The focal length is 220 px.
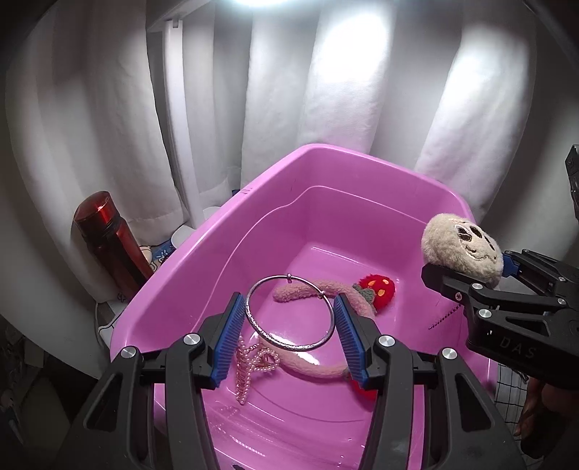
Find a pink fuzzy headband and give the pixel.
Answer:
(311,293)

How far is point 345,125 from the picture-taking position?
0.889 ft

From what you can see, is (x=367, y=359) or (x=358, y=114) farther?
(x=358, y=114)

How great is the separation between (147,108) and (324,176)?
28.1 cm

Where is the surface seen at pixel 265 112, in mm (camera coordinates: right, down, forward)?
(-44, -226, 341)

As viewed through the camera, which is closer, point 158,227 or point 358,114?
point 358,114

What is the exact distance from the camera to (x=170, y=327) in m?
0.140

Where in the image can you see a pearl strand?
[249,368]

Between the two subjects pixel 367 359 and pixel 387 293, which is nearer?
pixel 367 359

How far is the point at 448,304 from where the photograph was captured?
0.187 metres

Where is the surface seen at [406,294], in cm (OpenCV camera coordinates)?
(19.0, 8.6, 32.1)

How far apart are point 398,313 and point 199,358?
32.6cm

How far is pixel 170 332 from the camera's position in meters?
0.140

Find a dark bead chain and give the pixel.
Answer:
(442,319)

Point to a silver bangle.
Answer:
[311, 346]

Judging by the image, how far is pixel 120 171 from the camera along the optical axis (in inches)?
10.42

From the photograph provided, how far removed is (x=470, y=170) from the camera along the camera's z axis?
212 mm

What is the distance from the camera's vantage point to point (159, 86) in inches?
8.28

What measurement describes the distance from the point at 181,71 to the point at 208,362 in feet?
1.094

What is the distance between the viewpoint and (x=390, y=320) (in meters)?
0.306

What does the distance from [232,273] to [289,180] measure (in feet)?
0.433

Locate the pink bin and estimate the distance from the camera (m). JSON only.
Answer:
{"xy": [253, 231], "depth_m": 0.228}

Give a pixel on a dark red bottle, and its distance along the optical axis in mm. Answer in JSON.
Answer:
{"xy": [108, 246], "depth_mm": 216}
